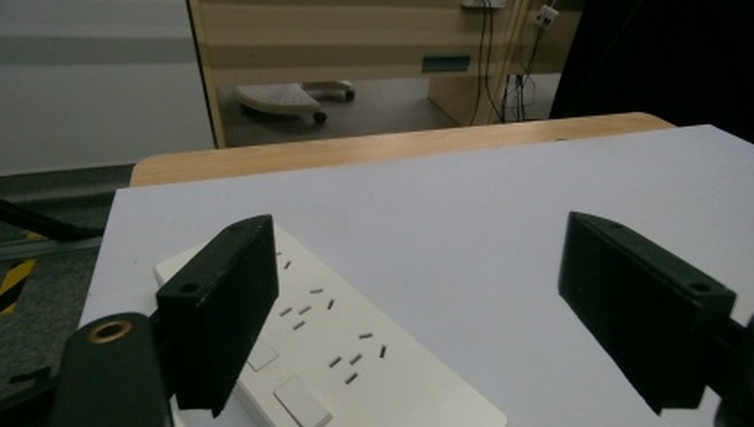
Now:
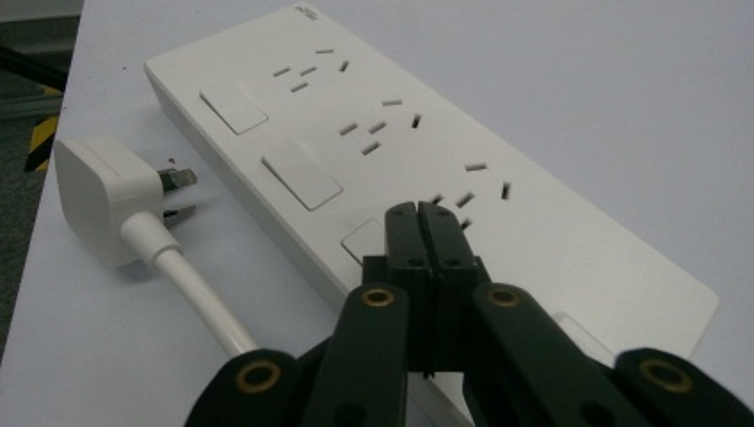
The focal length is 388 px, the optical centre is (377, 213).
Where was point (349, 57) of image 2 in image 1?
[291, 258]
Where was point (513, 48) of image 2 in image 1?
[411, 237]
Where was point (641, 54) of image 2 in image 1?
[499, 237]
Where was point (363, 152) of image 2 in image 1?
[294, 328]
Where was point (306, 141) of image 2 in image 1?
hidden
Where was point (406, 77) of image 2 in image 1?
[327, 271]
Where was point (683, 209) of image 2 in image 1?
[516, 354]
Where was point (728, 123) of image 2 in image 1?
[552, 288]
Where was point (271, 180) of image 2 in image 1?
hidden
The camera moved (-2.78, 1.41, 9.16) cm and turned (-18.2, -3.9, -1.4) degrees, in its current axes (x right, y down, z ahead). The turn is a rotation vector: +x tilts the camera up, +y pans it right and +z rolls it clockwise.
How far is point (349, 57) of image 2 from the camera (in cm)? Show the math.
Match in image 1: (291, 258)
Lens distortion: small
With the camera's turn undone = (291, 258) rotated by (18.2, 3.9, 1.4) degrees = (318, 132)
Disparity in y = 132 − 57 = 75 px
Pixels from centre = 132 − 213 = -81 px
Depth = (focal length × move down − pixels from centre × move ahead) ÷ disparity = (388 × 1.41 − (-81) × 9.16) ÷ 75 = (547.08 − (-741.96)) ÷ 75 = 1289.04 ÷ 75 = 17.2 cm
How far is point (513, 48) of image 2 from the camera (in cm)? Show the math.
Match in image 1: (411, 237)
Lens distortion: small
With the camera's turn undone = (411, 237) rotated by (18.2, 3.9, 1.4) degrees = (440, 112)
Disparity in x = 440 − 513 = -73 px
Pixels from centre = 440 − 377 = 63 px
Depth = (focal length × move right − pixels from centre × move ahead) ÷ disparity = (388 × (-2.78) − 63 × 9.16) ÷ (-73) = (-1078.64 − 577.08) ÷ (-73) = -1655.72 ÷ (-73) = 22.7 cm
